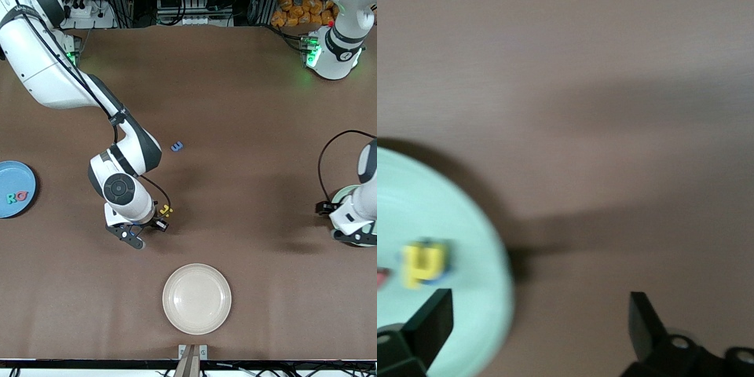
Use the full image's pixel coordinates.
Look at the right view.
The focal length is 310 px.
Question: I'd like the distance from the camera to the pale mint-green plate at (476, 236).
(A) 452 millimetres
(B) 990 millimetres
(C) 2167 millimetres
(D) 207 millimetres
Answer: D

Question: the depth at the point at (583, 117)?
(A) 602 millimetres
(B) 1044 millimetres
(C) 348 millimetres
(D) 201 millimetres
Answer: D

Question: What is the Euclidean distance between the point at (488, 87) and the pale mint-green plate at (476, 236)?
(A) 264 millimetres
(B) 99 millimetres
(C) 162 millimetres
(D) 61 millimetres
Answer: B

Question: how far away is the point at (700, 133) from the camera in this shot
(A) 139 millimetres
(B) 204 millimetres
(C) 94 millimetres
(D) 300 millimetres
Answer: B

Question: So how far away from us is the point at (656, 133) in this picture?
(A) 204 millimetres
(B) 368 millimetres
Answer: A

